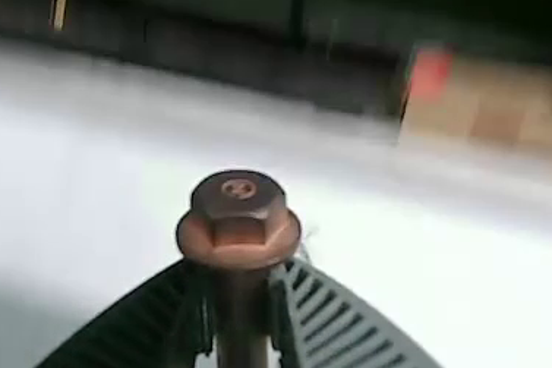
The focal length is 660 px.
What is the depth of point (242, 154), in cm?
61.5
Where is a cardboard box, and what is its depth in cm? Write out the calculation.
Pixel: (517, 107)
Edge pixels: (510, 145), (522, 67)
Size in pixels = sqrt((522 - 510)^2 + (145 - 67)^2) = 79 px
Physical size: about 7.9 cm
Distance = focal length * physical size / size in pixels = 660 * 7.9 / 79 = 66.0 cm
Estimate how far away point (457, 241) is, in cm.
60.9
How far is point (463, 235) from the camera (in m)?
0.606
